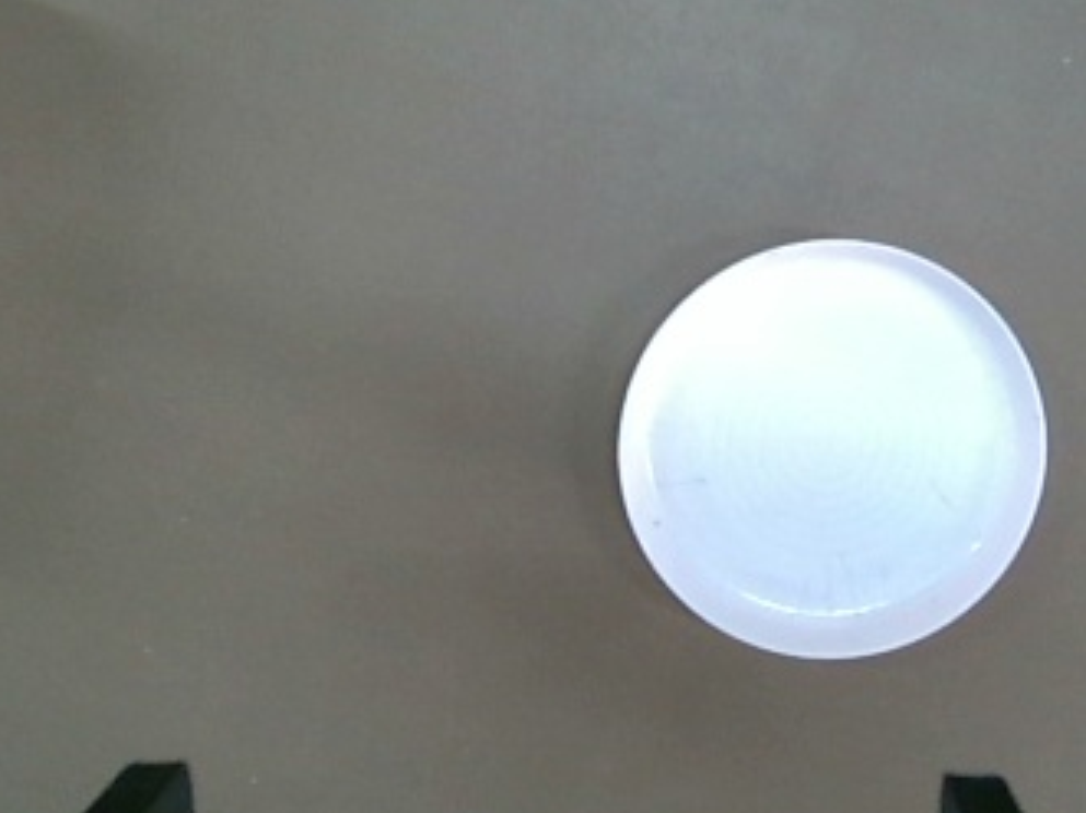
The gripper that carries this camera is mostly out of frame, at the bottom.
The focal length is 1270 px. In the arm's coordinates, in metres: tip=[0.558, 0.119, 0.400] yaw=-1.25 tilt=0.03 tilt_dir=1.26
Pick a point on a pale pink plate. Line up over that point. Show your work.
Pale pink plate: at (835, 447)
Going straight down, the gripper lands at: (651, 393)
Error right in the picture ~ 0.080 m
Error up in the picture ~ -0.026 m
Picture right, in the arm's axes = (cos(yaw), sin(yaw)) = (cos(-1.25), sin(-1.25)) = (0.315, -0.949)
Picture up, in the arm's axes = (-sin(yaw), cos(yaw)) = (0.949, 0.315)
Move = error right * picture right + error up * picture up = 0.080 * (0.315, -0.949) + (-0.026) * (0.949, 0.315) = (0.001, -0.084) m
Target = tip + move = (0.558, 0.119) + (0.001, -0.084) = (0.559, 0.035) m
Distance to move = sqrt(0.001**2 + (-0.084)**2) = 0.084 m
Lined up to begin with (within 0.02 m)? 0.084 >= 0.02, so no
